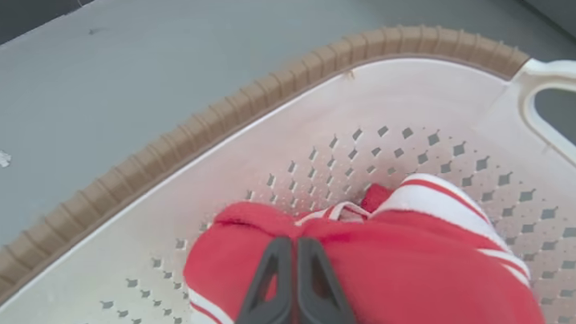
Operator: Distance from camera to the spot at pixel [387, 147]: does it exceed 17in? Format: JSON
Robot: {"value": false}
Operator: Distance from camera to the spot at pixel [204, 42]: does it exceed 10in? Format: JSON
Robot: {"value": true}
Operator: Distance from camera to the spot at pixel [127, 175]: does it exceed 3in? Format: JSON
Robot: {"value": true}
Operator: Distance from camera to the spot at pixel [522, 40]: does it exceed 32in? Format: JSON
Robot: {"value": false}
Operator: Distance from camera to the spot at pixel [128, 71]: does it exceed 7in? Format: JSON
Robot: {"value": true}
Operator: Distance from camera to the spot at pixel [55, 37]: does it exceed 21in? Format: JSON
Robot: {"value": false}
